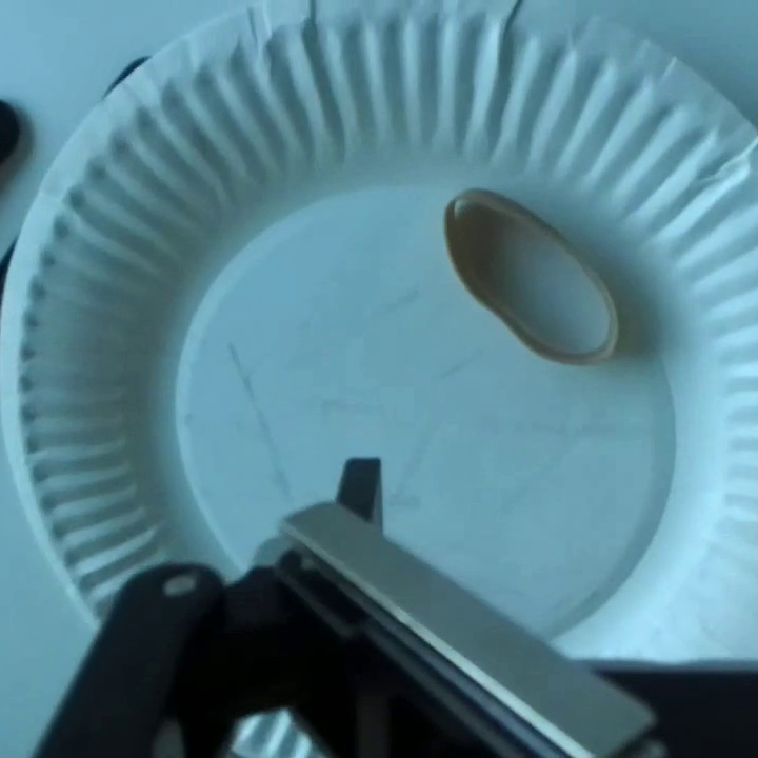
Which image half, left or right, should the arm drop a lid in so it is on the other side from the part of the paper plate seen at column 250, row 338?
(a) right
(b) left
a
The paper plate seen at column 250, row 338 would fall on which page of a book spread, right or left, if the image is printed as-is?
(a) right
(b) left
b
